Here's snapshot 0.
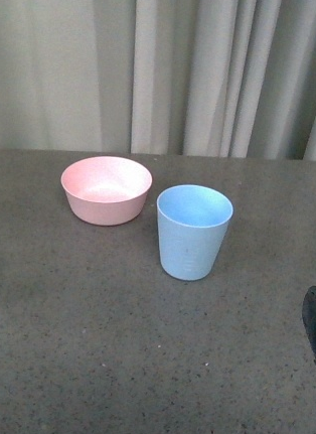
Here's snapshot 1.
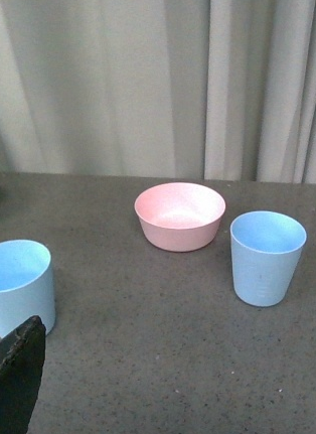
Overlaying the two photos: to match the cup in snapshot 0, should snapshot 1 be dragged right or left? left
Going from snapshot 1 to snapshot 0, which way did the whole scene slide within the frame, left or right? left
